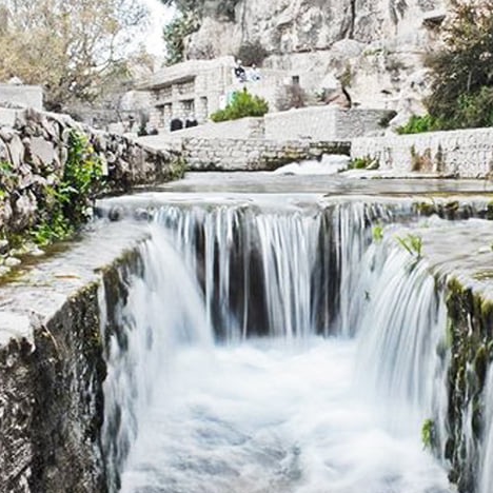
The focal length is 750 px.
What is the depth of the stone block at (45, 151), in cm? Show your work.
Opposite edges: (28, 151), (57, 151)
Real size ≈ 24.2 cm
Size in pixels = 57 − 28 = 29 px
Distance from the camera = focal length × real size ÷ size in pixels = 750 × 24.2 ÷ 29 = 625.9 cm
